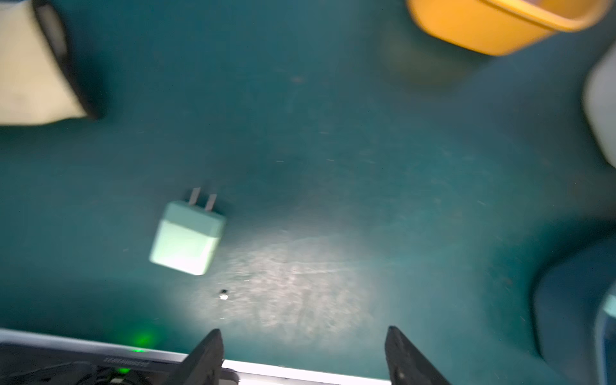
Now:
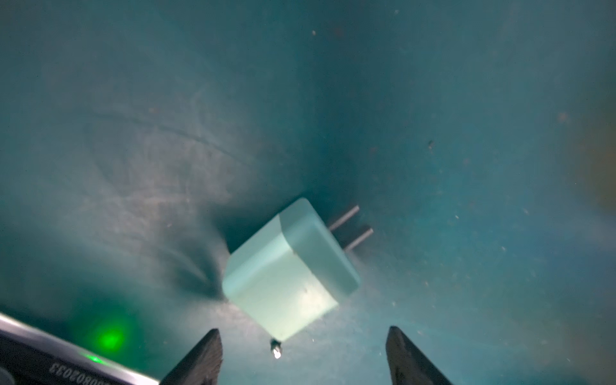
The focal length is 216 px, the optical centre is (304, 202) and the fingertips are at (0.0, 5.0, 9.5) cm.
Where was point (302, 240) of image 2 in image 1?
[172, 216]
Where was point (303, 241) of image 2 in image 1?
[173, 216]
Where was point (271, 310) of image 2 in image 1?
[180, 257]
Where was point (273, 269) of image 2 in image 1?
[166, 235]
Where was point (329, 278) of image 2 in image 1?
[200, 226]
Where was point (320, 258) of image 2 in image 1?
[185, 218]
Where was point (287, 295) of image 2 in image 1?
[183, 245]
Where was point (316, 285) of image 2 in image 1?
[194, 233]
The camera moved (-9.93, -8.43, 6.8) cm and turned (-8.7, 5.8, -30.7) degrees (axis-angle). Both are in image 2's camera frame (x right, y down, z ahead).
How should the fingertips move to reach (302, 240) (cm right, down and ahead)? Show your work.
Match in image 1: (172, 216)
Lens distortion: small
Corrected for the turn = (172, 216) rotated by (8.7, -5.8, 30.7) degrees = (158, 102)
Shift in x = 158 - 302 = -144 px
Pixels from centre = 158 - 304 = -146 px
Depth = (focal length * move right - pixels from centre * move ahead) / shift = (216 * (-9.93) - (-146) * 6.8) / (-144) = (-2144.88 - (-992.8)) / (-144) = -1152.08 / (-144) = 8.0 cm
Right of the camera = (x - centre x) * depth / focal length = (302 - 304) * 8.0 / 216 = -0.1 cm
Down from the camera = (y - centre y) * depth / focal length = (240 - 202) * 8.0 / 216 = 1.4 cm
From the fingertips = (right, down, depth) - fingertips = (-0.1, 1.4, 8.0) - (0.0, 5.0, 9.5) = (-0.1, -3.6, -1.5) cm
Between the fingers? no
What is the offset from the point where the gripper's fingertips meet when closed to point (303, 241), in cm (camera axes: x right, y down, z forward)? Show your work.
Match in image 1: (173, 216)
Lens distortion: small
Corrected for the turn = (173, 216) rotated by (8.7, -5.8, 30.7) degrees = (159, 103)
Shift in x = 159 - 303 = -144 px
Pixels from centre = 159 - 304 = -145 px
Depth = (focal length * move right - pixels from centre * move ahead) / shift = (216 * (-9.93) - (-145) * 6.8) / (-144) = (-2144.88 - (-986)) / (-144) = -1158.88 / (-144) = 8.0 cm
Right of the camera = (x - centre x) * depth / focal length = (303 - 304) * 8.0 / 216 = 0.0 cm
Down from the camera = (y - centre y) * depth / focal length = (241 - 202) * 8.0 / 216 = 1.4 cm
From the fingertips = (right, down, depth) - fingertips = (0.0, 1.4, 8.0) - (0.0, 5.0, 9.5) = (0.0, -3.6, -1.5) cm
Between the fingers? no
